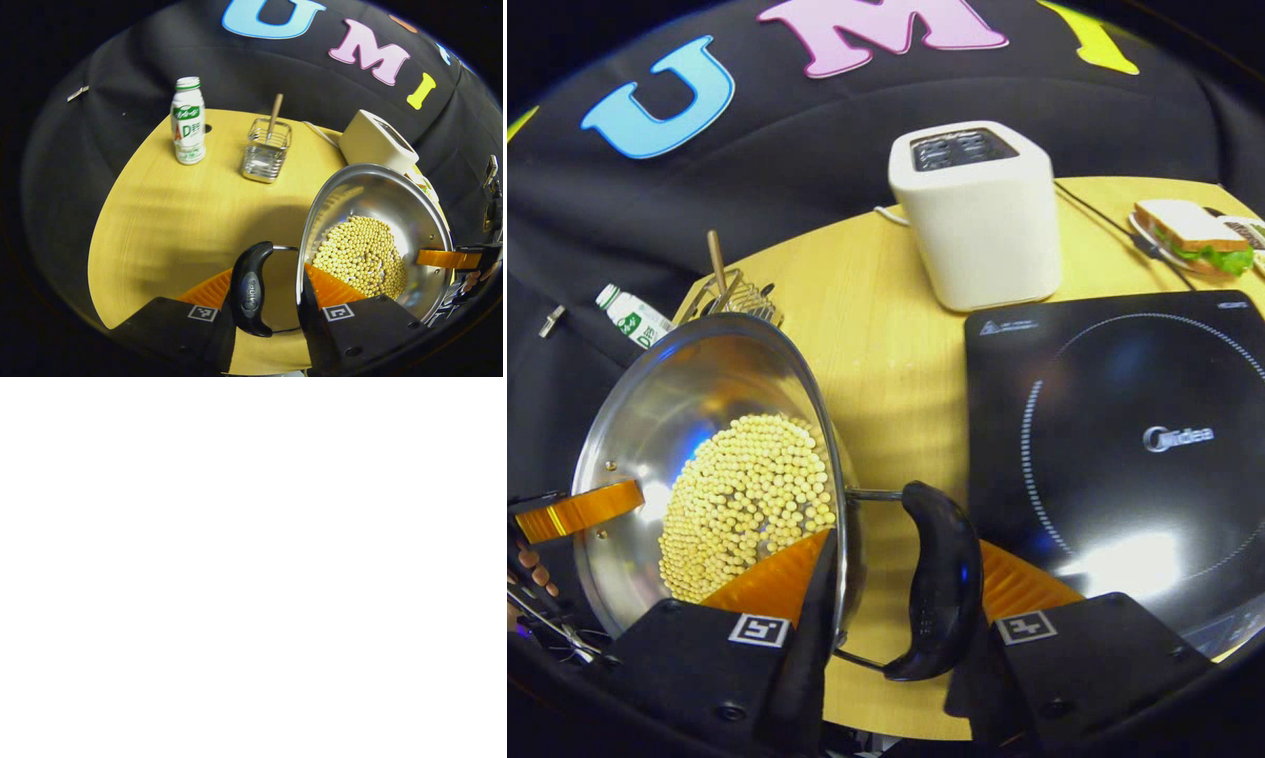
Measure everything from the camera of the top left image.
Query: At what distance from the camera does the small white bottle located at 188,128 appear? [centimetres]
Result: 26.3 centimetres
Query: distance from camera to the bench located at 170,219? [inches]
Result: 9.9 inches
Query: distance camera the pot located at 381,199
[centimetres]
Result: 18.7 centimetres
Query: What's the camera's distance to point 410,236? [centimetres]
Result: 16.7 centimetres
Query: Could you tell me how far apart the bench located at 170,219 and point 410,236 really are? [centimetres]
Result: 39.8 centimetres
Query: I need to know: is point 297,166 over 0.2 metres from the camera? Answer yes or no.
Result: yes
